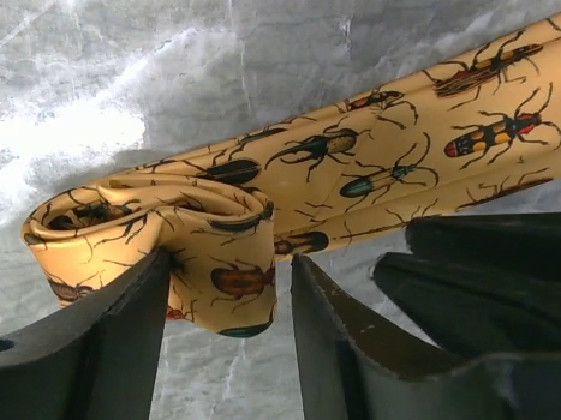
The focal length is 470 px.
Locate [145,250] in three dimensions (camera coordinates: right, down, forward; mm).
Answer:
(-40, 12, 136)

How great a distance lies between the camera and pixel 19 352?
0.221 feet

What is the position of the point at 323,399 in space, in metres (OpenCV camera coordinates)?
(0.008, 0.035, 0.087)

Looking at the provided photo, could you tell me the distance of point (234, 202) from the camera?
0.142 metres

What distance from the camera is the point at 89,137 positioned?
151 millimetres

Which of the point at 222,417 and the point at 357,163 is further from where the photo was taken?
the point at 222,417

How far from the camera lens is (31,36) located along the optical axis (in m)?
0.135

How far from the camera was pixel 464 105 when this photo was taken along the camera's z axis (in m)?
0.146

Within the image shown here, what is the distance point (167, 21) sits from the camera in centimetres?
13.8

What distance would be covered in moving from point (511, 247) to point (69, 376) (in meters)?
0.109

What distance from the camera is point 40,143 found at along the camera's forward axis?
0.494 ft

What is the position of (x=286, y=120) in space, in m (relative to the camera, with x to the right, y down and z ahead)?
(0.002, -0.029, 0.154)

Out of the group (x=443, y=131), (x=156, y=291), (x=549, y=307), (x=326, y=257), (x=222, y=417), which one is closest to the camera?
(x=549, y=307)

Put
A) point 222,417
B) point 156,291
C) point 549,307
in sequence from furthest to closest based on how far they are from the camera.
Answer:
point 222,417 → point 156,291 → point 549,307

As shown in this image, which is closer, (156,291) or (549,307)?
(549,307)

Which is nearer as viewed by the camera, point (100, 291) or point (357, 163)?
point (100, 291)

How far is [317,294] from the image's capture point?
0.351 feet

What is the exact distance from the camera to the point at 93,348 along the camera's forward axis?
0.256 ft

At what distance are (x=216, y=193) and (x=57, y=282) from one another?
55mm

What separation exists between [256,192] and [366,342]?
0.250 ft

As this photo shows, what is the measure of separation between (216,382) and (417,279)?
126 millimetres

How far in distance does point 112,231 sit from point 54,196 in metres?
0.032

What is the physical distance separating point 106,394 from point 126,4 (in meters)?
0.108
